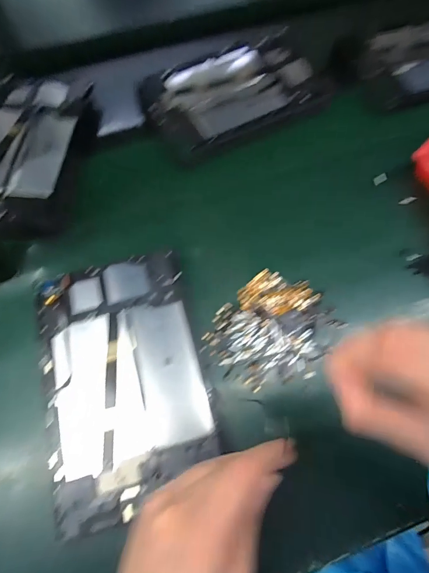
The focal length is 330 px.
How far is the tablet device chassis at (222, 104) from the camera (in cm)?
45.4
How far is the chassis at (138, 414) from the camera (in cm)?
31.9
